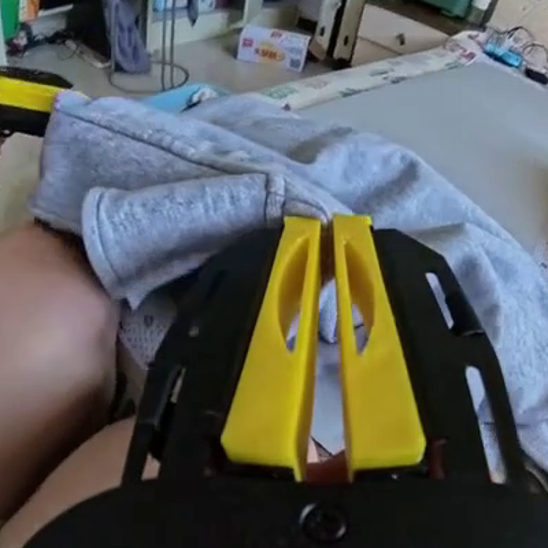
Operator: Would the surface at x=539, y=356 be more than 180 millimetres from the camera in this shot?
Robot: yes
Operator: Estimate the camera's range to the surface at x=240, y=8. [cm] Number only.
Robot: 275.0
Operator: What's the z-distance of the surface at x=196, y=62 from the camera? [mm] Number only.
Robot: 2473
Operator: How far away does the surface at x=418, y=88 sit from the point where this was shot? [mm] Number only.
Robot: 1078
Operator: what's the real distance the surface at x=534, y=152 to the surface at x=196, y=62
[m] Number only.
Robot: 2.355
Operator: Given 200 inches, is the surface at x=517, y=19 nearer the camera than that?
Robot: yes
